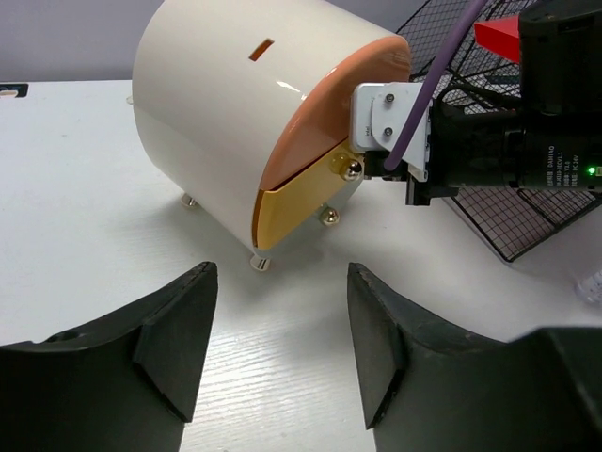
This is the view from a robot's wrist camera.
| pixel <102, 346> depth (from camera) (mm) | 65 |
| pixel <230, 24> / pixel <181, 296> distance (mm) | 252 |
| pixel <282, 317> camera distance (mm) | 409 |
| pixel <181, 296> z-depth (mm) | 105 |
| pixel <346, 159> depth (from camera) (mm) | 310 |
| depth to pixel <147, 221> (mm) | 454 |
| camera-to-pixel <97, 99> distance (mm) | 566 |
